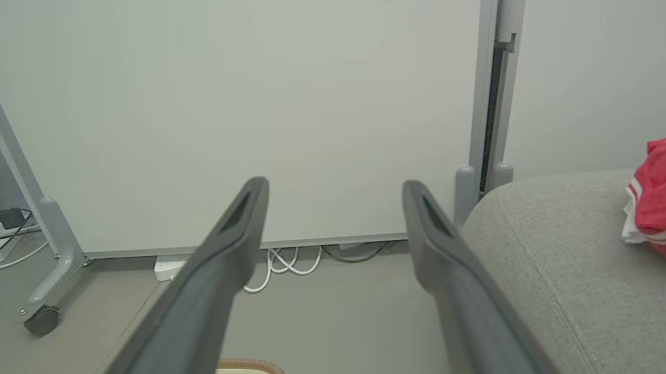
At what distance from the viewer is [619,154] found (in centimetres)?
68.2

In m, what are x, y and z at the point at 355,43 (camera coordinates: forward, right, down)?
(0.596, 0.039, -0.257)

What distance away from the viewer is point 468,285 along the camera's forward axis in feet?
0.234

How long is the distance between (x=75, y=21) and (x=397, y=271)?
825 millimetres

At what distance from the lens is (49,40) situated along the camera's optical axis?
608 mm

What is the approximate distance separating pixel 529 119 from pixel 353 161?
0.361 metres

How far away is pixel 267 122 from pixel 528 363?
658 mm

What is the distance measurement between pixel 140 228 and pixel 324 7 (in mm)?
651

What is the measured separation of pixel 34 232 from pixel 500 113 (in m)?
1.434

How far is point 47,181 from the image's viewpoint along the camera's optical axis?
758 millimetres

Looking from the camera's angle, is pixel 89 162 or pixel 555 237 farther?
pixel 89 162

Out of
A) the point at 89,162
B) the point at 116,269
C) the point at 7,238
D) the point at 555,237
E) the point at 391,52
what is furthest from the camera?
the point at 7,238

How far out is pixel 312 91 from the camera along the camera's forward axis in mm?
642

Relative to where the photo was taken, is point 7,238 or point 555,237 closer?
point 555,237

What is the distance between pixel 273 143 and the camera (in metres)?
0.695

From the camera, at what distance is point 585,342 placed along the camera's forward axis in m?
0.245

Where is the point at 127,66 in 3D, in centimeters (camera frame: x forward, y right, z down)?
(62.8, -38.8, -22.9)

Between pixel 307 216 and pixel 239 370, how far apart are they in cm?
36.8

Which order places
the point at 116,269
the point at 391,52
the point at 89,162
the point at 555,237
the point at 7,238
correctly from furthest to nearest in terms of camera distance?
the point at 7,238 → the point at 116,269 → the point at 89,162 → the point at 391,52 → the point at 555,237

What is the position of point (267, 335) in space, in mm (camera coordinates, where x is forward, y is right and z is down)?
(686, -130, 295)

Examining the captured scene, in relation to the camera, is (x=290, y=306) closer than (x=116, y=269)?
Yes

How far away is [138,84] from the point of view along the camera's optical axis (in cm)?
64.4

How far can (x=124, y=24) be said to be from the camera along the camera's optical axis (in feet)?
1.943
